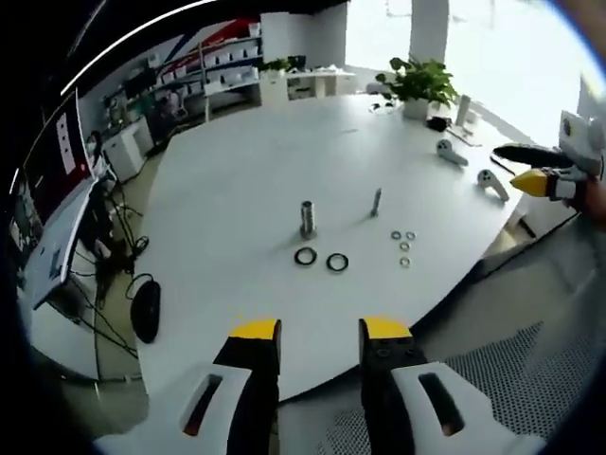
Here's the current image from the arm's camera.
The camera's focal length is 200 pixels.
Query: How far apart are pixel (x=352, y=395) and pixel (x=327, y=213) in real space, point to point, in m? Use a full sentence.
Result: The distance separating pixel (x=352, y=395) and pixel (x=327, y=213) is roughly 0.297 m.
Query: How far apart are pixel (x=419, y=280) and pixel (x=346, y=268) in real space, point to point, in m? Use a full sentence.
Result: The distance separating pixel (x=419, y=280) and pixel (x=346, y=268) is roughly 0.118 m.
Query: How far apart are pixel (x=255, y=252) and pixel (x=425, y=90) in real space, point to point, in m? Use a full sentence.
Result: The distance separating pixel (x=255, y=252) and pixel (x=425, y=90) is roughly 0.936 m.
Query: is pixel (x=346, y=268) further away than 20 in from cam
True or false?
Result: false
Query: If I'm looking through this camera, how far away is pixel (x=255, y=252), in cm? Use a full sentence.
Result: Along the camera's viewing axis, pixel (x=255, y=252) is 31.2 cm out.
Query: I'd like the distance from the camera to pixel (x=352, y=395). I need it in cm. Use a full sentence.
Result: Along the camera's viewing axis, pixel (x=352, y=395) is 18.0 cm out.
